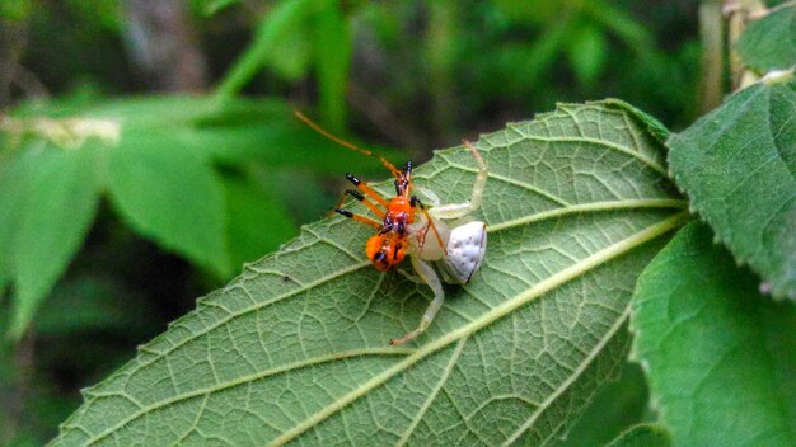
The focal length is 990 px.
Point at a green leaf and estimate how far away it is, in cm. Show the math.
Position in the image: (745, 179)
Edge pixels: (733, 95), (776, 296)
Apparent size = √((776 - 733)² + (296 - 95)²) = 206 px
Real size ≈ 1.7 cm
Distance from the camera = focal length · real size / apparent size = 990 · 1.7 / 206 = 8.2 cm
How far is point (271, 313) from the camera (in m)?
0.09
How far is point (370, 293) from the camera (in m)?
0.09
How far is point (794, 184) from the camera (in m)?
0.08
